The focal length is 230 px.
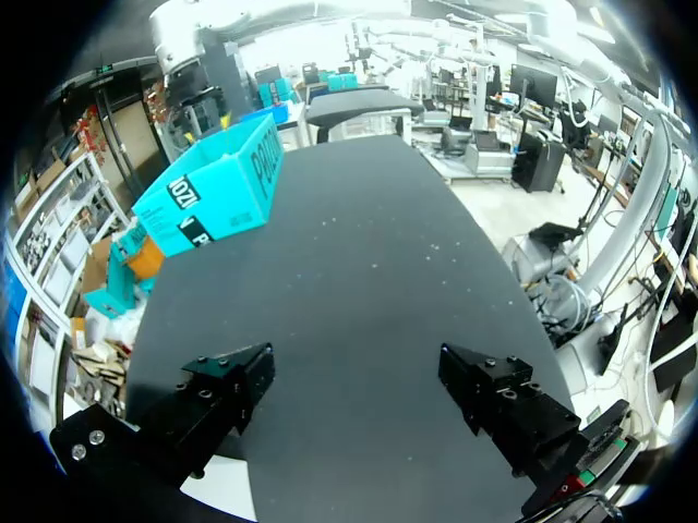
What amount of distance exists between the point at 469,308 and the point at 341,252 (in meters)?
0.20

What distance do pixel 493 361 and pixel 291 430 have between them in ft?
0.72

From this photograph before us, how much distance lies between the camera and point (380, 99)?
50.55 inches

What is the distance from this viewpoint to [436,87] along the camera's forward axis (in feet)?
9.30

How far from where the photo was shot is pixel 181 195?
32.2 centimetres

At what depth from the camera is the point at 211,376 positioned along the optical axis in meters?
0.06

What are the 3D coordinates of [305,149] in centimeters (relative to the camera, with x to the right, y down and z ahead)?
(-16.1, -38.4, 67.0)

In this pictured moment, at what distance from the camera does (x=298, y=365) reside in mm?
245

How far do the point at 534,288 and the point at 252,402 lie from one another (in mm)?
1113

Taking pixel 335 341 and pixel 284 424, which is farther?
pixel 335 341

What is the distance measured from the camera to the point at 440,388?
210mm

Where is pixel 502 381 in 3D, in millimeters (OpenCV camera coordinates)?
(51, 39, 61)

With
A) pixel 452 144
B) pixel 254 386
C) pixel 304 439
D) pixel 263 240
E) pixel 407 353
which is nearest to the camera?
pixel 254 386

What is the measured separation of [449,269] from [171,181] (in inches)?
26.47

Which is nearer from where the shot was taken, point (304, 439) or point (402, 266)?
point (304, 439)

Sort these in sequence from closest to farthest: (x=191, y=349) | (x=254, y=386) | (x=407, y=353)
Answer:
(x=254, y=386) → (x=407, y=353) → (x=191, y=349)

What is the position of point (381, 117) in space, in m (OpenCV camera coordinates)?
(0.148, -0.871, 1.123)

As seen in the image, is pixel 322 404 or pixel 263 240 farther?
pixel 263 240

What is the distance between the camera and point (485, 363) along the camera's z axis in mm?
73

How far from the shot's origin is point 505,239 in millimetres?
1298

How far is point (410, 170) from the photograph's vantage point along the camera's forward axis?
0.50 metres

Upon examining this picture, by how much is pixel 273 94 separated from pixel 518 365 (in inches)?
81.98

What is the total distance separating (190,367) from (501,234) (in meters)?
1.66
